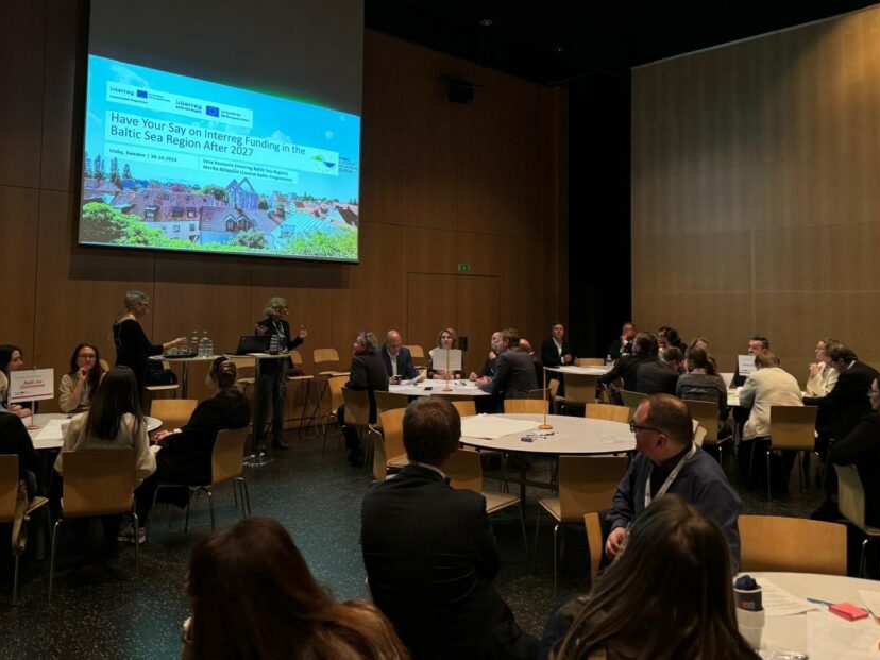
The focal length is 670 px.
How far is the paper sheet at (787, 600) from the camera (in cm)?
211.8
